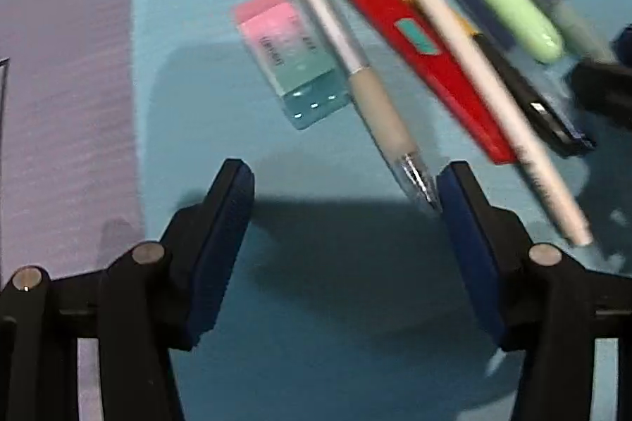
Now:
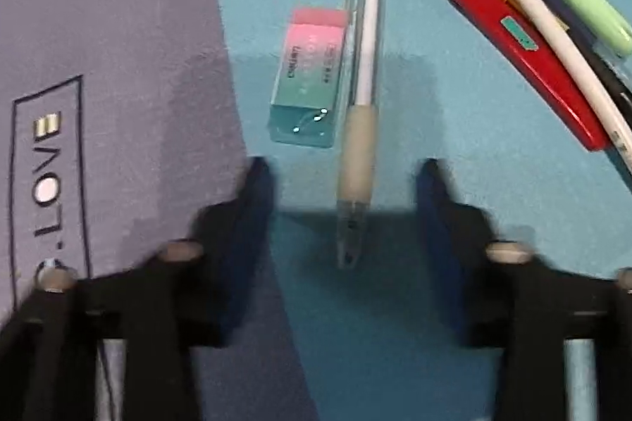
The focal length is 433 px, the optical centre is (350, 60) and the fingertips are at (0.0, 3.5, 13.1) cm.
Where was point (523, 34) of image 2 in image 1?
[422, 37]
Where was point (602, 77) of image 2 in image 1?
[512, 85]
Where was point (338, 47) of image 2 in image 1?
[254, 40]
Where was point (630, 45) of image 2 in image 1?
[554, 51]
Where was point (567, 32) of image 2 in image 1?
[474, 36]
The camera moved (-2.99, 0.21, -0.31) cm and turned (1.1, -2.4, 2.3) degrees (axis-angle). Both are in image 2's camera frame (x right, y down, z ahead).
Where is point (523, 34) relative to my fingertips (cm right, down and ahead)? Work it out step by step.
Match in image 1: (422, 37)
Lens distortion: too large to triangulate
Depth ≈ 14.6 cm
Right of the camera ≈ 6.2 cm
Down from the camera ≈ -1.0 cm
Offset = (right, down, depth) - fingertips = (6.2, -1.0, 14.6) - (0.0, 3.5, 13.1) = (6.2, -4.5, 1.5) cm
Between the fingers? no
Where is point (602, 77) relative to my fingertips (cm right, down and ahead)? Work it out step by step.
Match in image 1: (512, 85)
Lens distortion: too large to triangulate
Depth ≈ 13.7 cm
Right of the camera ≈ 9.1 cm
Down from the camera ≈ 0.6 cm
Offset = (right, down, depth) - fingertips = (9.1, 0.6, 13.7) - (0.0, 3.5, 13.1) = (9.1, -2.9, 0.6) cm
Between the fingers? no
